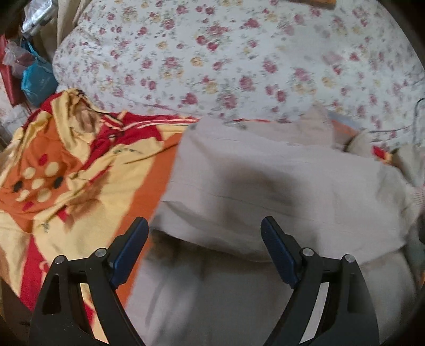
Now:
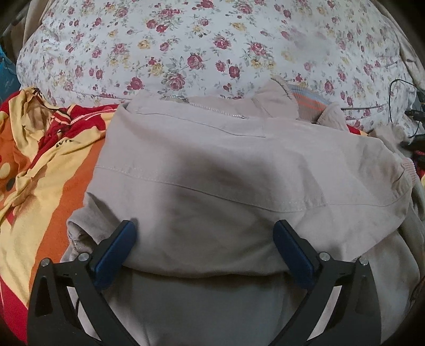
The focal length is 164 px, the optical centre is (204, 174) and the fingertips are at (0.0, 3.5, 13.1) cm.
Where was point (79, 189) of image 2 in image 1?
[149, 199]
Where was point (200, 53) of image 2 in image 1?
[251, 75]
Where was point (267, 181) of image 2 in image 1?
[299, 199]
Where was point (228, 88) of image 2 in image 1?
[275, 110]
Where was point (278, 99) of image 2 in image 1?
[319, 127]
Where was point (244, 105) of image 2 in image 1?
[290, 131]
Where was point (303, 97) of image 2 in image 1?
[339, 123]
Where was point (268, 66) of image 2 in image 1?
[310, 92]
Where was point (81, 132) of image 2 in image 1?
[138, 141]
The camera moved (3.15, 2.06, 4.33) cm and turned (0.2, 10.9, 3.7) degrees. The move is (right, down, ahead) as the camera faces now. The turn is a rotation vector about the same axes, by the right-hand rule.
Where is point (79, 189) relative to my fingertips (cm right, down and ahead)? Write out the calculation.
Match in image 1: (149, 199)
Lens distortion: too large to triangulate
Depth ~ 13.6 cm
Right of the camera ~ -13.3 cm
Down from the camera ~ 1.7 cm
Offset = (right, down, depth) - fingertips = (-13.3, 1.7, 13.6) - (0.0, 3.5, 13.1) = (-13.3, -1.8, 0.5) cm
Is that point where the fingertips would close? no
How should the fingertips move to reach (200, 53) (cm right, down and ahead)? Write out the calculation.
Match in image 1: (251, 75)
Lens distortion: too large to triangulate
Depth ~ 22.3 cm
Right of the camera ~ -0.7 cm
Down from the camera ~ -20.5 cm
Offset = (right, down, depth) - fingertips = (-0.7, -20.5, 22.3) - (0.0, 3.5, 13.1) = (-0.7, -24.0, 9.2) cm
Is that point where the fingertips would close? no
